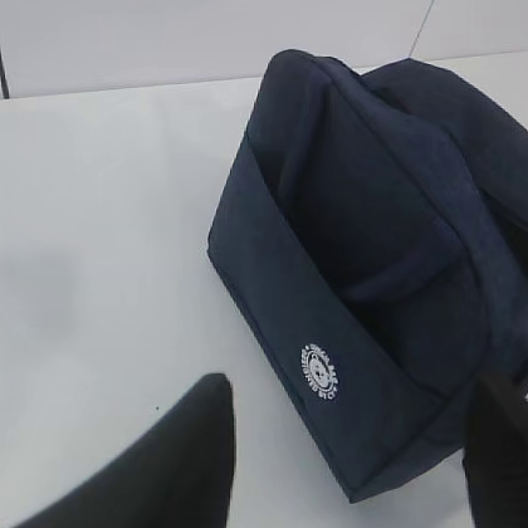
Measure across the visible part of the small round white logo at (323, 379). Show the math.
True size: about 3.5 cm
Edges: (306, 345), (333, 399)
Apparent size = sqrt((333 - 306)^2 + (399 - 345)^2) = 60 px
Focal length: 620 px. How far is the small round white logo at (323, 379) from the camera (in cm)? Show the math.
Distance = focal length * true size / apparent size = 620 * 3.5 / 60 = 36.2 cm
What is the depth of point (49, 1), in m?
0.47
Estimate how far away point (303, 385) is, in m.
0.39
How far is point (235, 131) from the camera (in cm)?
55.0
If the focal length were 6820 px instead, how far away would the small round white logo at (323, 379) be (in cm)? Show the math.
Distance = focal length * true size / apparent size = 6820 * 3.5 / 60 = 397.8 cm
